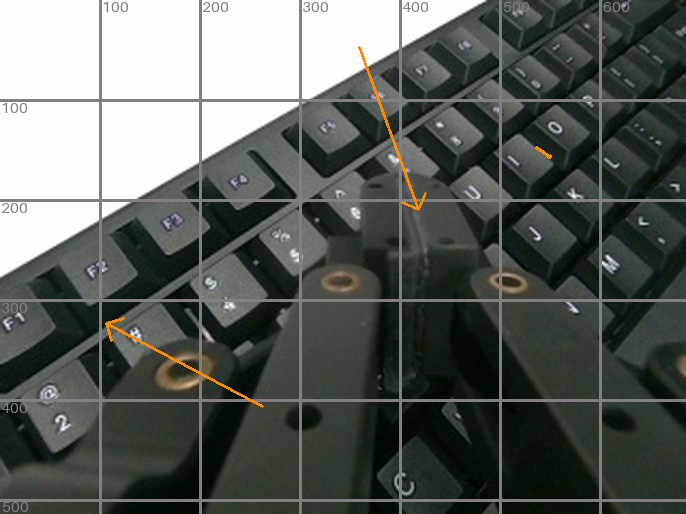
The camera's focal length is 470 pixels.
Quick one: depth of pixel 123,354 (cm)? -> 9.7 centimeters
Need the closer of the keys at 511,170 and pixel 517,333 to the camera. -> Pixel 517,333
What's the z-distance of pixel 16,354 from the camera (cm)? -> 9.5 centimeters
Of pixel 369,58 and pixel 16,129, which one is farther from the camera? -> Pixel 369,58
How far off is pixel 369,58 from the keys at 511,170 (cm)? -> 7.7 centimeters
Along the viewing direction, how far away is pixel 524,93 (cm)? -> 14.0 centimeters
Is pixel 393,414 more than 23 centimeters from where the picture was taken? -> No
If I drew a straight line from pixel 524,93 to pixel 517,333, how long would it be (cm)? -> 10.4 centimeters
